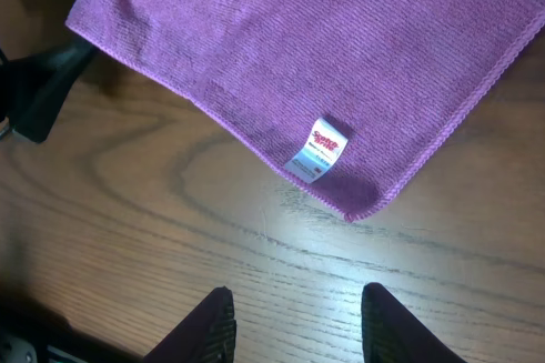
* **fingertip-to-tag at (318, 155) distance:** 4.8 inches
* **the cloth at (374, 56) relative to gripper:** right by 1.7 inches, up by 2.1 inches and forward by 5.0 inches
